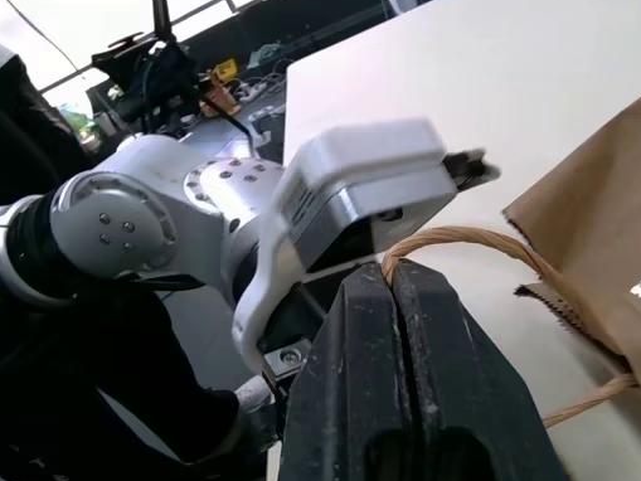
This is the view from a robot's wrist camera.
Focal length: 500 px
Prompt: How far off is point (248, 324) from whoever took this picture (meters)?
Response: 0.170 m.

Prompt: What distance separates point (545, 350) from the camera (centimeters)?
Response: 18.6 cm.

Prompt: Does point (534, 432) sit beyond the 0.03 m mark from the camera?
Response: Yes.

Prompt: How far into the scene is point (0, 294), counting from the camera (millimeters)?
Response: 270 mm.

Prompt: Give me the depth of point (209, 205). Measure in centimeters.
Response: 22.4 cm.

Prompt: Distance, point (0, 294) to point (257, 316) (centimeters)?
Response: 18.1 cm.

